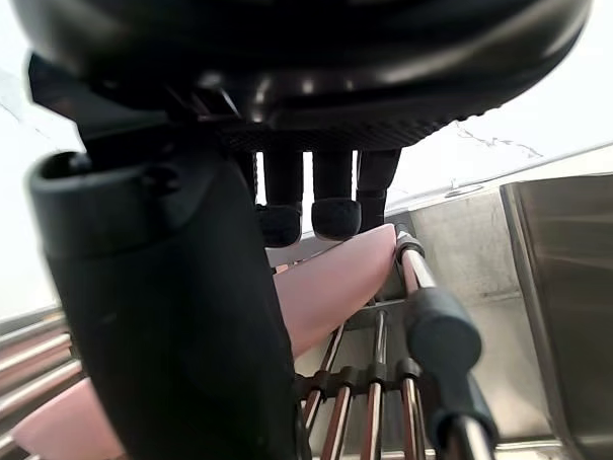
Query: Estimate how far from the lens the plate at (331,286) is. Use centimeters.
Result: 14.5 cm from the camera.
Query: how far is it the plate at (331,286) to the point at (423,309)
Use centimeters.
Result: Straight line: 8.5 cm.
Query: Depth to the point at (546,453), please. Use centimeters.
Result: 21.5 cm, roughly.
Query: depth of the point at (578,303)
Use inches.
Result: 6.4 in, roughly.
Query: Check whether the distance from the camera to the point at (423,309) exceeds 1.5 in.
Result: yep
